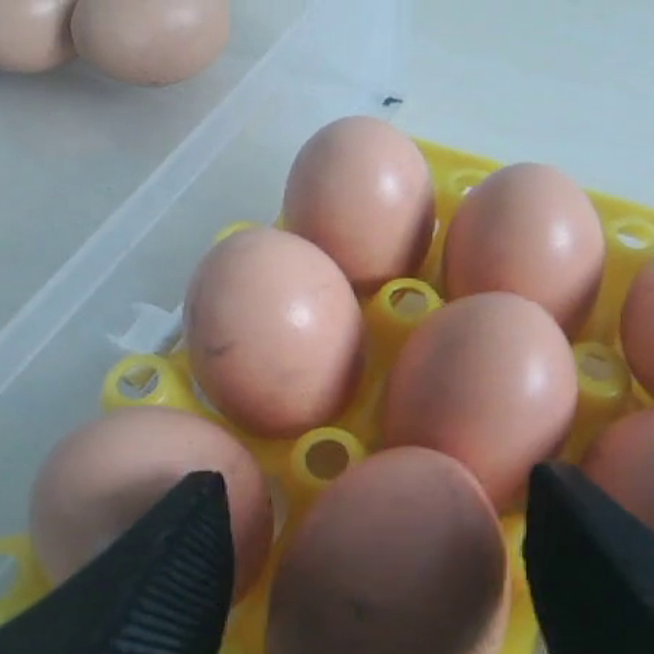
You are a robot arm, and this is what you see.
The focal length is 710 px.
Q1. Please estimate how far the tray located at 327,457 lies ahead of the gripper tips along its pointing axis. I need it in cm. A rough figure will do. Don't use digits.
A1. Three centimetres

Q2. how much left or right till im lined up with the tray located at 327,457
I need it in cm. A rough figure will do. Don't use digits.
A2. One centimetre left

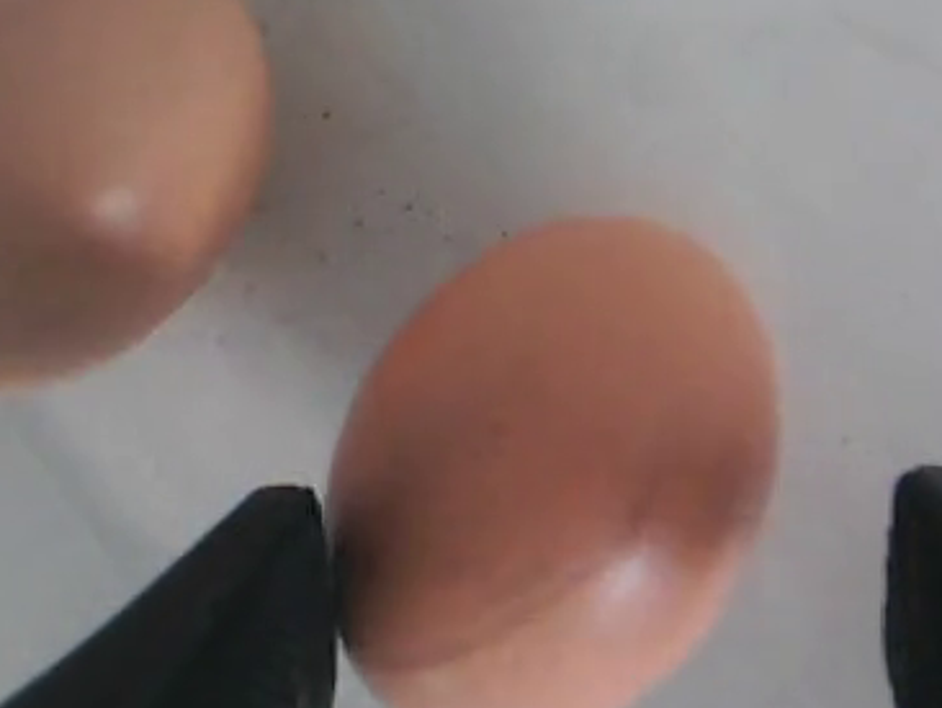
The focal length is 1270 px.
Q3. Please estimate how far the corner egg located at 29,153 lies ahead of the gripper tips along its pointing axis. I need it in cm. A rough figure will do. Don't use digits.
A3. Two centimetres

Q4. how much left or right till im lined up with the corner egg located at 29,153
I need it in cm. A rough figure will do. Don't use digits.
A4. Six centimetres left

